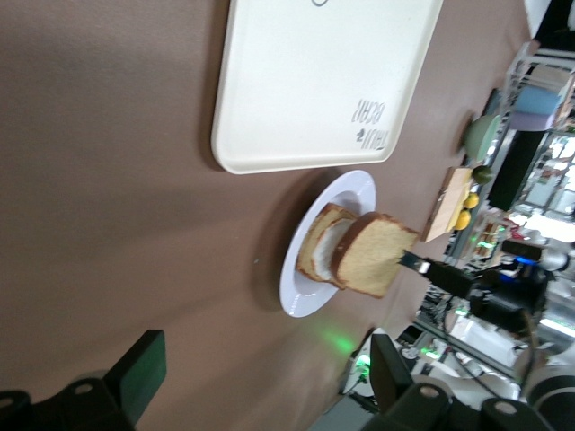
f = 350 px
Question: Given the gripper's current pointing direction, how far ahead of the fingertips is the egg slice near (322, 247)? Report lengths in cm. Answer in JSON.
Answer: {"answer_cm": 29.7}

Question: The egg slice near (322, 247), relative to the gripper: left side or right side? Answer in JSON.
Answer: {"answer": "right"}

